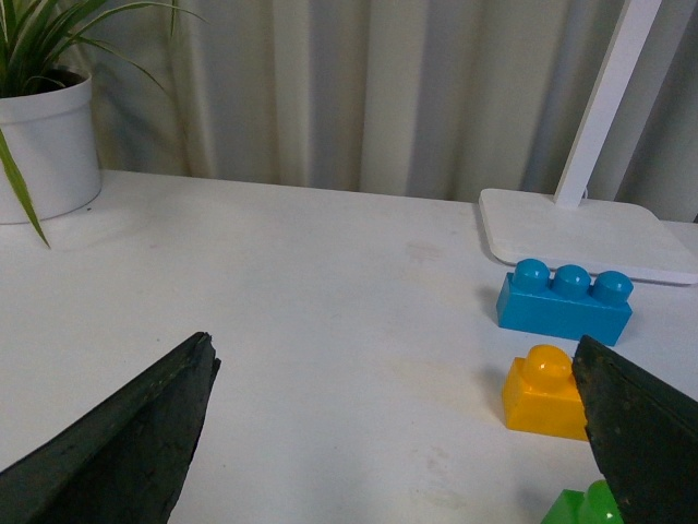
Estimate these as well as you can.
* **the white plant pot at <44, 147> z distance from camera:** 18.0 inches
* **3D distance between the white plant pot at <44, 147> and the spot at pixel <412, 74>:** 17.0 inches
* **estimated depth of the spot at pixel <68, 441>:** 2.6 inches
